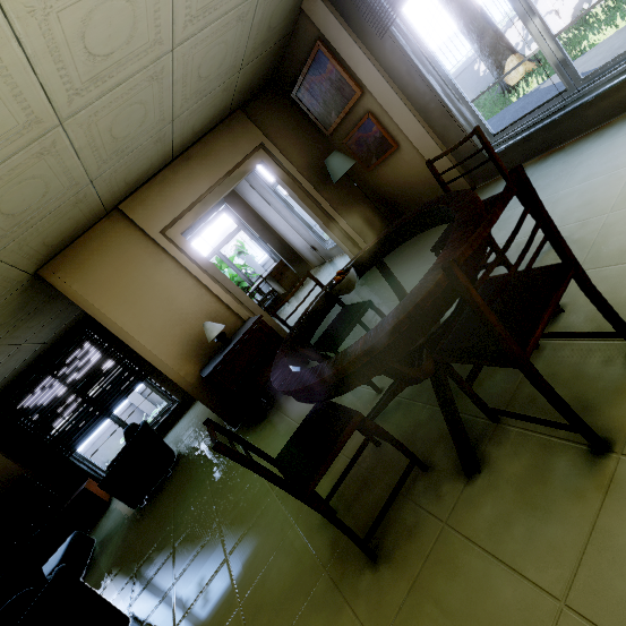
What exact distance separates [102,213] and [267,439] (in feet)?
10.1

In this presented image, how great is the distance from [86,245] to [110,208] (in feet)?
1.59

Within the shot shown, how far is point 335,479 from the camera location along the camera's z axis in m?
2.31

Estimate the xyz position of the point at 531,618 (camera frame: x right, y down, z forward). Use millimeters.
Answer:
(655, 911, 1084)

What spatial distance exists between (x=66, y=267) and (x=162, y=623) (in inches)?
135

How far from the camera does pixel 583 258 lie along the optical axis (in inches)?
77.8

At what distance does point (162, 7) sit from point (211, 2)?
1.70ft

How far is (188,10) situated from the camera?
2.53 meters

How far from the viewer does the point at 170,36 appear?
2.60 meters

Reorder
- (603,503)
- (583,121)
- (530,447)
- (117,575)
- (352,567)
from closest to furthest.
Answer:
(603,503) < (530,447) < (352,567) < (583,121) < (117,575)

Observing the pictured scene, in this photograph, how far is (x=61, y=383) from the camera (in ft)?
24.1

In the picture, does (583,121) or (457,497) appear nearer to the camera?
(457,497)

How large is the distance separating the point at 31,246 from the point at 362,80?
3846 millimetres

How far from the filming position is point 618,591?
3.20ft

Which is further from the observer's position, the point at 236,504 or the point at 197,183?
the point at 197,183

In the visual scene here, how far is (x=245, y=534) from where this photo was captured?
2.66 metres

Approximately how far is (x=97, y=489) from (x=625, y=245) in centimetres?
853

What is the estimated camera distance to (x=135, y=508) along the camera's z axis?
205 inches

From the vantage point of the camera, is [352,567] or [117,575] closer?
[352,567]

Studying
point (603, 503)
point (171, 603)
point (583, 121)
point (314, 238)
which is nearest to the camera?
point (603, 503)

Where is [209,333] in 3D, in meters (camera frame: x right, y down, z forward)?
(-1.14, 0.22, 4.12)

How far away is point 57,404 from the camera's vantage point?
7279mm

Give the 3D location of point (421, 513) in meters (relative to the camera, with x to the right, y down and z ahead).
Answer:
(0.49, 0.90, 1.64)
